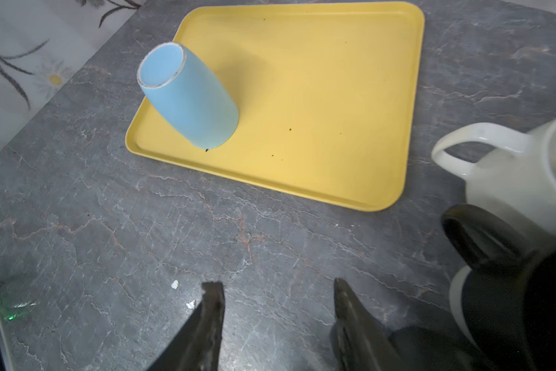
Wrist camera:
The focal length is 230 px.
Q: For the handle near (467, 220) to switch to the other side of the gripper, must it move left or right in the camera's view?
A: left
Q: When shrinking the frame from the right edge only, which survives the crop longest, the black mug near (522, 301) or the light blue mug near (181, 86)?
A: the light blue mug
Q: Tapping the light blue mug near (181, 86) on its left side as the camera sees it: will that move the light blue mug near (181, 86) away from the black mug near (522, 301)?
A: no
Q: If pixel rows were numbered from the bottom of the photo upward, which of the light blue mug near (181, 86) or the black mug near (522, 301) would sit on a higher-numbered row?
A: the light blue mug
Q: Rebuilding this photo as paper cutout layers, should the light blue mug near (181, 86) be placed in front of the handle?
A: no
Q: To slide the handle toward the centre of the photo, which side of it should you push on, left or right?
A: right
